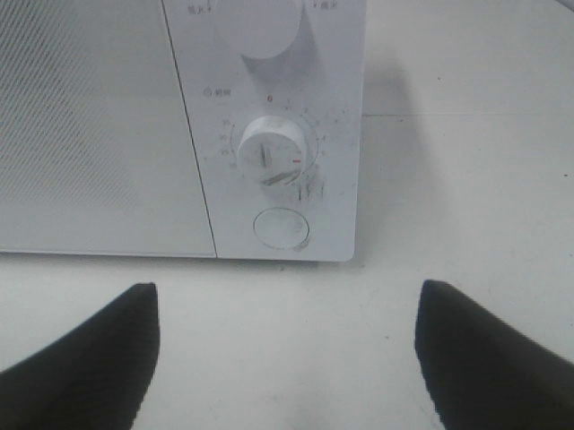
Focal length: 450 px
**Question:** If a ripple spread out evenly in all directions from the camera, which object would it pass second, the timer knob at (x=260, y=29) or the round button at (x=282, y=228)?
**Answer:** the round button

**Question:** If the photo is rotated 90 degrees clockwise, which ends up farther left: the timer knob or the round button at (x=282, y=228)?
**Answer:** the round button

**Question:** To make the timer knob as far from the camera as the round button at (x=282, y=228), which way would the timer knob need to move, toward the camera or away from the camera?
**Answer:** away from the camera

